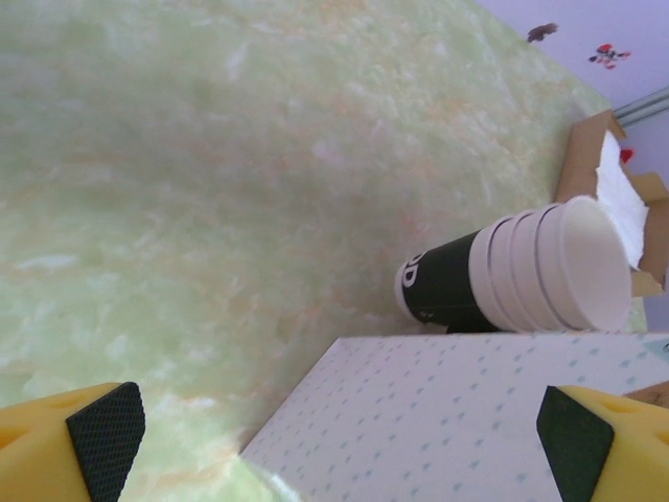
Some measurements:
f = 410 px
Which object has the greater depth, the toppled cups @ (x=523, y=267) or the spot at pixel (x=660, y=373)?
The toppled cups @ (x=523, y=267) is further.
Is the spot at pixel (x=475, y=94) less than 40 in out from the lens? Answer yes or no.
yes
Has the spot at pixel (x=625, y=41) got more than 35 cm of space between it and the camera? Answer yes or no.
yes
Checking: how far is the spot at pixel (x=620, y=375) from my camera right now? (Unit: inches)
5.7 in, roughly.
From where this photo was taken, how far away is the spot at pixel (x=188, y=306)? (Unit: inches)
I'd estimate 10.7 in.
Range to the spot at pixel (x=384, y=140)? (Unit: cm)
The spot at pixel (x=384, y=140) sits about 40.7 cm away.
